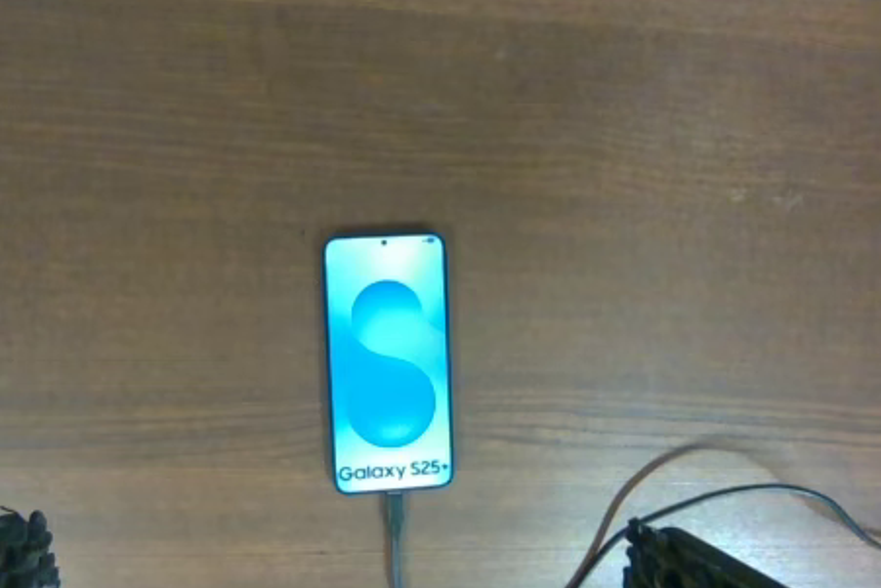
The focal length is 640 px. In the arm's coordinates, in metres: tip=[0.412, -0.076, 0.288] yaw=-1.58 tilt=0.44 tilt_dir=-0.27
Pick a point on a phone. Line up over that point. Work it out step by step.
Phone: at (387, 346)
Where the gripper would land: (293, 369)
Offset right in the picture ~ 0.057 m
Offset up in the picture ~ 0.015 m
Picture right, in the arm's axes = (cos(yaw), sin(yaw)) = (cos(-1.58), sin(-1.58)) = (-0.009, -1.000)
Picture up, in the arm's axes = (-sin(yaw), cos(yaw)) = (1.000, -0.009)
Move = offset right * picture right + offset up * picture up = 0.057 * (-0.009, -1.000) + 0.015 * (1.000, -0.009) = (0.014, -0.057) m
Goal = tip + move = (0.412, -0.076) + (0.014, -0.057) = (0.426, -0.133) m
Distance to move = sqrt(0.014**2 + (-0.057)**2) = 0.059 m
Lined up before the move (within 0.02 m)? 0.059 >= 0.02, so no
